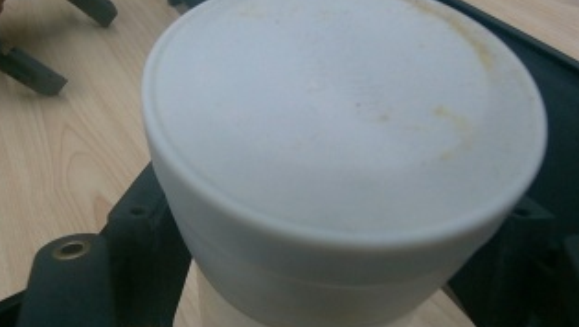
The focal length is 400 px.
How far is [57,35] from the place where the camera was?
1.113 feet

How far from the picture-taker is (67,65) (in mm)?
315

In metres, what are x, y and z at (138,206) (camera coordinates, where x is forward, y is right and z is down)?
(0.075, -0.028, 0.008)

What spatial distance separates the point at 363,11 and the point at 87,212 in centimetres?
21.4

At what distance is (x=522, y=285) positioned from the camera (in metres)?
0.079

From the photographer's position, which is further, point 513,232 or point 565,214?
point 565,214

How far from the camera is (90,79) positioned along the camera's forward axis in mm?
304

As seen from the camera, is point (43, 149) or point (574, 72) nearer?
point (43, 149)

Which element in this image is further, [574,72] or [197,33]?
[574,72]

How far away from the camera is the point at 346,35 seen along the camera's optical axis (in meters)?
0.070

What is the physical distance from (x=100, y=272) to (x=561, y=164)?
270 millimetres

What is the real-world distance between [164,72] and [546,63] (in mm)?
331

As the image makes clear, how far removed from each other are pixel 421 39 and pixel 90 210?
22.1 cm

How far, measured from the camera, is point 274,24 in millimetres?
70

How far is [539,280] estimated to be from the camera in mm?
77

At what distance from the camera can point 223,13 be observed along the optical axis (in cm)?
7.1

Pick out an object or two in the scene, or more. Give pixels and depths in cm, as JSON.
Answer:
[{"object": "cup", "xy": [344, 146], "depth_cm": 5.6}]

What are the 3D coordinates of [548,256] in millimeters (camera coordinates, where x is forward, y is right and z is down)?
(78, 49, 17)
